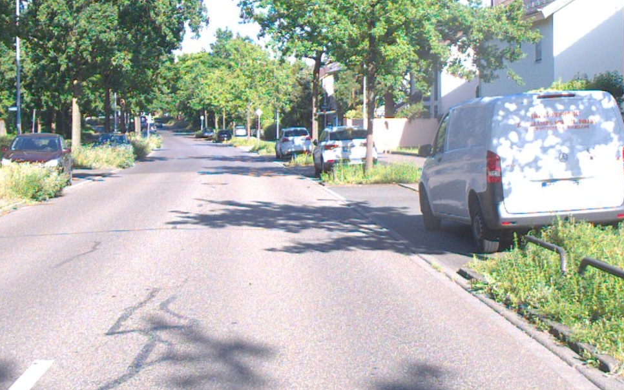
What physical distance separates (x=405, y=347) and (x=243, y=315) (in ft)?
5.82

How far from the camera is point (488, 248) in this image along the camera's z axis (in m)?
13.1

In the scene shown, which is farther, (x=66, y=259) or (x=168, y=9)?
(x=168, y=9)

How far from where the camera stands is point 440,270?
38.5 feet

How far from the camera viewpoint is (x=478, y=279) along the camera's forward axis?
1075 centimetres

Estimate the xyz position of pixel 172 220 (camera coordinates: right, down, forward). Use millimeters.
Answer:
(-2372, 412, 17680)

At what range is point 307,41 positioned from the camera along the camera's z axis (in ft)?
143

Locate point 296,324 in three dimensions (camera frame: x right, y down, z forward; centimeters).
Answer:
(-12, 98, 840)

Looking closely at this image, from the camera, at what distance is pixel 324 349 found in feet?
24.1

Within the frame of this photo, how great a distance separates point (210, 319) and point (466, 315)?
2.13 meters

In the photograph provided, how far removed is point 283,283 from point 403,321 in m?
2.17

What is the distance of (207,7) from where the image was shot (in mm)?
47401

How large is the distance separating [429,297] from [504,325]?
55.8 inches

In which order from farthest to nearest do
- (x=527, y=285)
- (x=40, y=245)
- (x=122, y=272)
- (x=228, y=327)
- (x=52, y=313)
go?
(x=40, y=245) > (x=122, y=272) > (x=527, y=285) > (x=52, y=313) > (x=228, y=327)

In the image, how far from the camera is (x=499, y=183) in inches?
493

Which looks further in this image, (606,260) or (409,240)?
(409,240)

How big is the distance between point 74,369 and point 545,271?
4571mm

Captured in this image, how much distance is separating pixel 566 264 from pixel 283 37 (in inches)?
1410

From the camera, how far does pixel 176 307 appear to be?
29.8ft

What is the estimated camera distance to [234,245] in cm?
1390

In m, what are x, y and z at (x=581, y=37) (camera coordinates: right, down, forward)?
(11.90, -6.67, 45.99)

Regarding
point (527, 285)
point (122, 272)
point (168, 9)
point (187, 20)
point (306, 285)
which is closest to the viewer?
point (527, 285)

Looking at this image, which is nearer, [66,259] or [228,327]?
[228,327]
